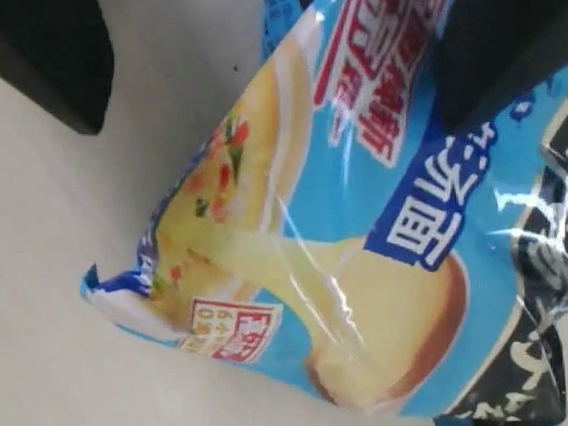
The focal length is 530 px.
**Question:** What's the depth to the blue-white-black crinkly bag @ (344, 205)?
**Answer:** ~0.111 m

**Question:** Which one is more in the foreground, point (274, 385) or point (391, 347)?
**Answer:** point (391, 347)

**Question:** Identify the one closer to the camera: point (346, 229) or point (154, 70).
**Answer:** point (346, 229)

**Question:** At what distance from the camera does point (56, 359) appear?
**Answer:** ~0.152 m

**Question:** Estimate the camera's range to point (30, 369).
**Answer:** ~0.150 m

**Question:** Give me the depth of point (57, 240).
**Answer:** ~0.151 m

